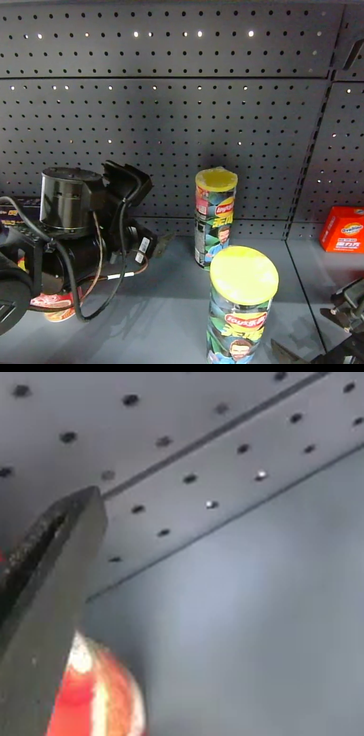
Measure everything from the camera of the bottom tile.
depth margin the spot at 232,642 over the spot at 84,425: 4.3 centimetres
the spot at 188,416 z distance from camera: 22.6 centimetres
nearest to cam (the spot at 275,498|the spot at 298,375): The spot at 298,375
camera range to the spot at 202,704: 25.2 centimetres
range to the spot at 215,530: 28.3 centimetres
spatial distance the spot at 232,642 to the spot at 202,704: 2.8 centimetres
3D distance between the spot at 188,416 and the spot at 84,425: 3.7 centimetres
